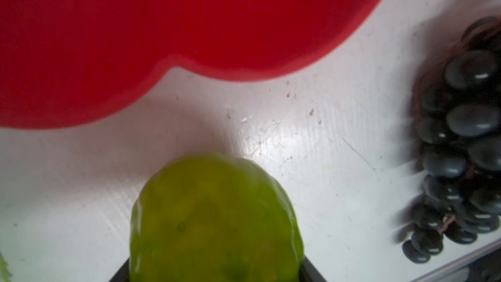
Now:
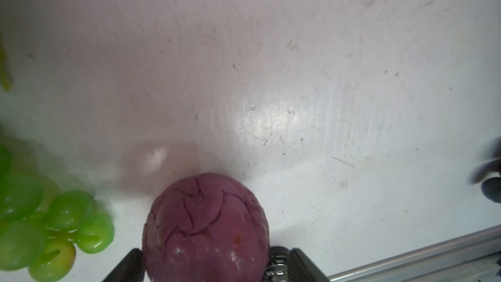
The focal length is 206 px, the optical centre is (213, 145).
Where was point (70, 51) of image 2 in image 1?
[45, 251]
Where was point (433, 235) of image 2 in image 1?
out of view
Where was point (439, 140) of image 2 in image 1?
[347, 225]
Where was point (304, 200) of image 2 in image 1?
out of view
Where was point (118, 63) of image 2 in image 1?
[78, 248]
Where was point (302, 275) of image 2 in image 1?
on the gripper
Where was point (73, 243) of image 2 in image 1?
out of view
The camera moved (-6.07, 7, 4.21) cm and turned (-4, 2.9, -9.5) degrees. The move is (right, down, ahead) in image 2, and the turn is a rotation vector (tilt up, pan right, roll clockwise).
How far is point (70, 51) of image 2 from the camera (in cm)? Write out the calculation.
In image 1: (45, 251)
Lens distortion: small, but non-square pixels can throw off triangulation
Estimated depth: about 8.3 cm
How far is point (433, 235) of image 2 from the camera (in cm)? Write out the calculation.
In image 1: out of view, so can't triangulate
Estimated depth: about 18.9 cm
